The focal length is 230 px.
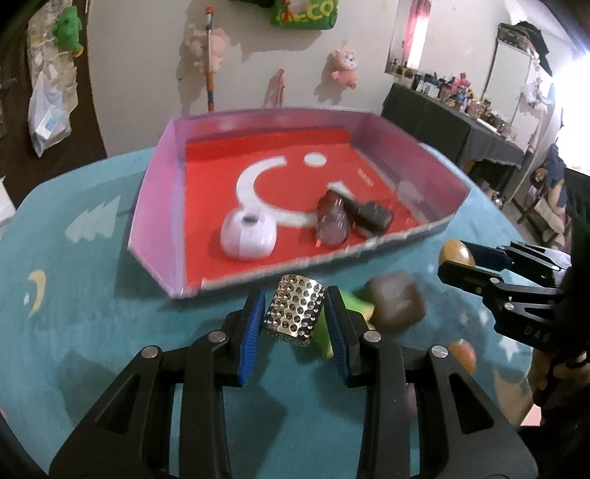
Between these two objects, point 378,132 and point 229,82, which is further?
point 229,82

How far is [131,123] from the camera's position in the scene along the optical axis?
915 mm

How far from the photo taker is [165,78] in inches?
32.34

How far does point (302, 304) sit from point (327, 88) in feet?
4.549

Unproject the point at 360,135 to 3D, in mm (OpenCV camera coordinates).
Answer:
(117, -173, 357)

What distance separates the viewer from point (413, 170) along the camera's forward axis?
0.277m

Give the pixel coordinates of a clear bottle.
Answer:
[332, 224]

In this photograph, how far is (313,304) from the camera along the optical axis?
0.106 m

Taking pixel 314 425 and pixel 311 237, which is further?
pixel 311 237

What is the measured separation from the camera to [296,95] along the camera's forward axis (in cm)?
113.1

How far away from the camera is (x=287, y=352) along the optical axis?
143 mm

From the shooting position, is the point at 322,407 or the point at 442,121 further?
the point at 442,121

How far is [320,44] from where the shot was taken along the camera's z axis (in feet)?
3.003

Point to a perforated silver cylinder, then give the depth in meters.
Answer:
(295, 315), 0.100 meters

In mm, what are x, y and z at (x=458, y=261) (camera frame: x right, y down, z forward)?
(138, 22, 153)

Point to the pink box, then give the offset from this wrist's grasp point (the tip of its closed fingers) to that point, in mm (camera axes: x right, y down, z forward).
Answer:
[155,206], offset (-110, -58, 27)

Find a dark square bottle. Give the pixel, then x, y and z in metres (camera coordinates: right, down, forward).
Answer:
(372, 217), at (0.078, -0.017, 0.213)

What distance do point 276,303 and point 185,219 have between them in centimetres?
15.5

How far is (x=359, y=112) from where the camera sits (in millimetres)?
323

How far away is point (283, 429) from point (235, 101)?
1310 mm

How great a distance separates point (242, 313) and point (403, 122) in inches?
59.67
